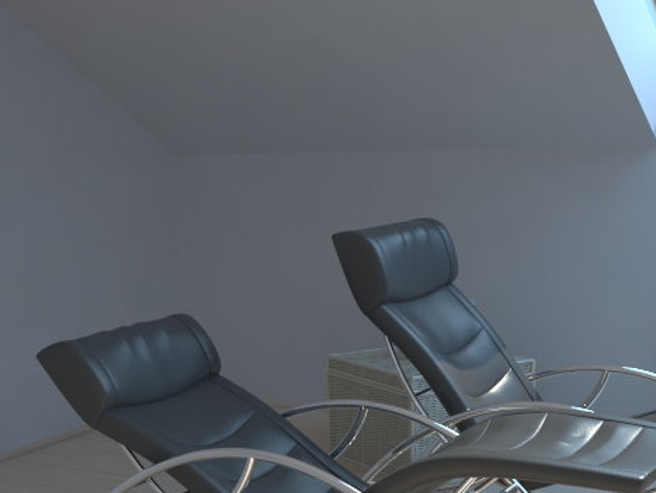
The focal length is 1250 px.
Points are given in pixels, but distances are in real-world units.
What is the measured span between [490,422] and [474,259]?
2789mm

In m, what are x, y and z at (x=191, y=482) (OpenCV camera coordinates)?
(-0.44, 0.75, 3.92)

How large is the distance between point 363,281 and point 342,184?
8.27 feet

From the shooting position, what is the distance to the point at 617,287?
21.0 ft

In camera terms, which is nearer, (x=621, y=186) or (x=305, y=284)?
(x=621, y=186)

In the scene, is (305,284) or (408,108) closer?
(408,108)

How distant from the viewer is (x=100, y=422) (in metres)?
4.04

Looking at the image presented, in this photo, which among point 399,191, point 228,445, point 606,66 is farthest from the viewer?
point 399,191

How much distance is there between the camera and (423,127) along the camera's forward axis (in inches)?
259

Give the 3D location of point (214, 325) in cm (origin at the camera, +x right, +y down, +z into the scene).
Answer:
(-70, 48, 760)

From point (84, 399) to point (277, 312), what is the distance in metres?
3.36

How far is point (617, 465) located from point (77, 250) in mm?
4069

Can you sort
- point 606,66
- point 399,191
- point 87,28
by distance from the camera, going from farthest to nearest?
point 399,191
point 87,28
point 606,66

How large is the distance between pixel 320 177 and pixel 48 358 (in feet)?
10.7

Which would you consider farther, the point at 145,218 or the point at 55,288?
the point at 145,218

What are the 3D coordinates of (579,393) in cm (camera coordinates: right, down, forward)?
(132, 78, 655)

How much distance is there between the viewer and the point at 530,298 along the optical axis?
6.64m

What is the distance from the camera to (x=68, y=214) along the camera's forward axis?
6724 mm

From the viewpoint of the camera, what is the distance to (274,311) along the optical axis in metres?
7.39

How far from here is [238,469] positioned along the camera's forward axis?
4.13 m

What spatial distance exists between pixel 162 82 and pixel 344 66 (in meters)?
1.11

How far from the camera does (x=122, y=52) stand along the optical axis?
21.2 ft

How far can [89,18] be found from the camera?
6198 millimetres
